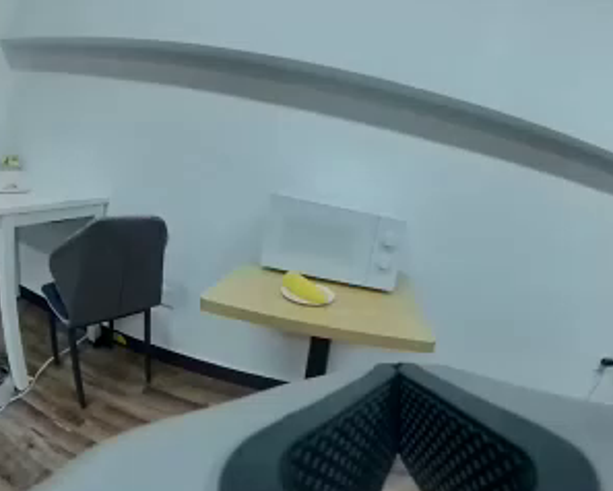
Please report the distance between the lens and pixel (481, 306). 126 centimetres.
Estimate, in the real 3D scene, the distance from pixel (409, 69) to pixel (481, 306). 108 centimetres.
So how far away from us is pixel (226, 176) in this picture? 137 centimetres.
